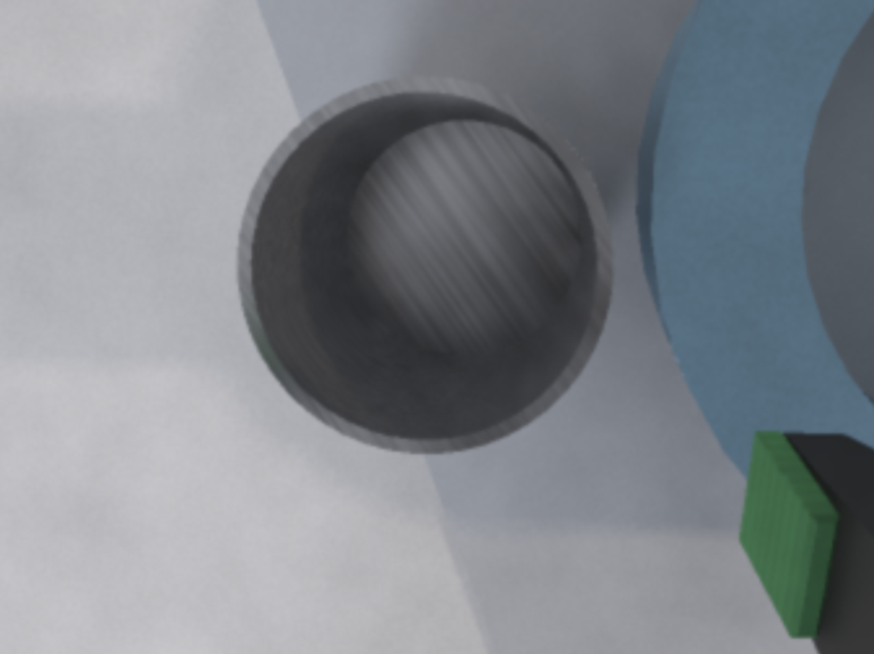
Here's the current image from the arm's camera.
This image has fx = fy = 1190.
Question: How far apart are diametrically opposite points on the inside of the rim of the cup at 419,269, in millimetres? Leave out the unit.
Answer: 42

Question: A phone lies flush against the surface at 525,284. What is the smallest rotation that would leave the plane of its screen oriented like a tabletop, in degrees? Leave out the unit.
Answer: 0

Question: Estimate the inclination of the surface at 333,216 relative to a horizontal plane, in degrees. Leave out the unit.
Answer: 85

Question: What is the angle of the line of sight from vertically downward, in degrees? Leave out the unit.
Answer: 11

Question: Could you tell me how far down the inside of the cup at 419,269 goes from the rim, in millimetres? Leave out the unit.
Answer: 50

